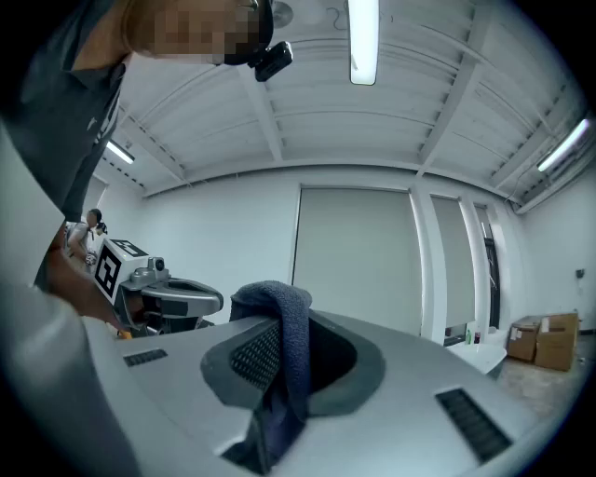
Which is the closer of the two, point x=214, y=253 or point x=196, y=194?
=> Point x=214, y=253
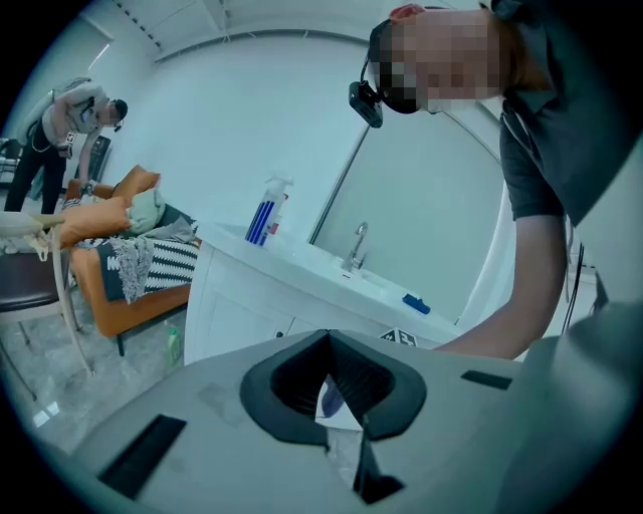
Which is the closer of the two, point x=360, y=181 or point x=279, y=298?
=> Point x=279, y=298
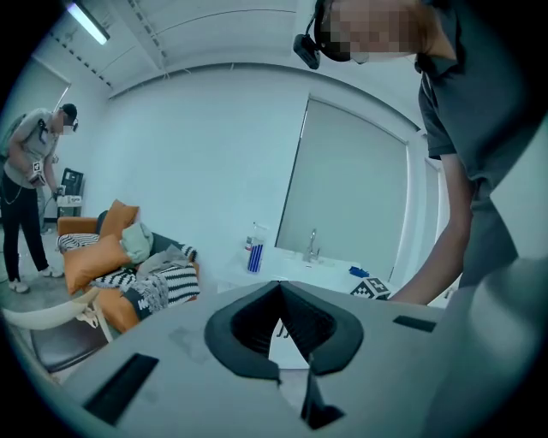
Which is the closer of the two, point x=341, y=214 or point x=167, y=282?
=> Point x=167, y=282
